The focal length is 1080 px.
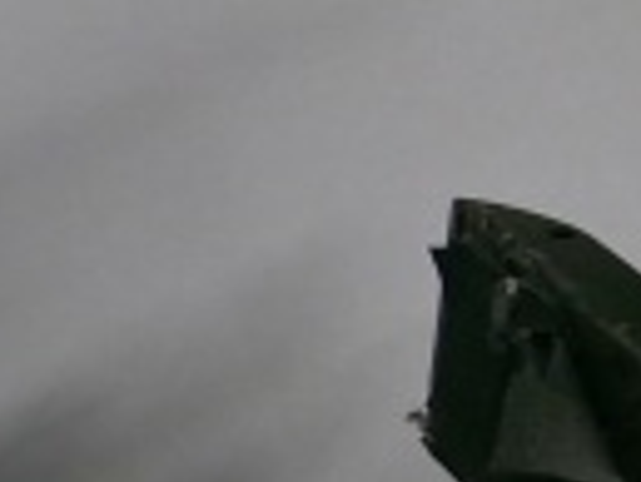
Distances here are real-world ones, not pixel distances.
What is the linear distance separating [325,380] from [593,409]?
6.2cm

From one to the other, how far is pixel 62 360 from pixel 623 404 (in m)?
0.072

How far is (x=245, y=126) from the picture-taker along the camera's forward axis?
0.157 meters

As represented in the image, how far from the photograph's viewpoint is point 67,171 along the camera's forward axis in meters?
0.144

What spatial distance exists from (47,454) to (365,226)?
0.056m

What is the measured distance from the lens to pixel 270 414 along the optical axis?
139mm

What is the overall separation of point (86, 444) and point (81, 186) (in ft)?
0.118

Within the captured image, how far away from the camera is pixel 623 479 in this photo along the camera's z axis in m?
0.081

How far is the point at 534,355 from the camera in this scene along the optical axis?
9.0 centimetres

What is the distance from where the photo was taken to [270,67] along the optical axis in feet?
0.538

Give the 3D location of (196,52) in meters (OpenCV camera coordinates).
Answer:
(-0.019, -0.028, 0.160)

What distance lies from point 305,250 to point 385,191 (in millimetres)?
17

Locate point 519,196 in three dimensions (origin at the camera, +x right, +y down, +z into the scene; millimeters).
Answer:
(28, -7, 169)

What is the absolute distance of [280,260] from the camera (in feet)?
0.489

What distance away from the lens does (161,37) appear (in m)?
0.159

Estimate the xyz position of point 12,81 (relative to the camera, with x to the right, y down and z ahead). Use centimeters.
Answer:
(-4.3, -2.2, 14.7)

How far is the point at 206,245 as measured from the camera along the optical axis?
14.6cm
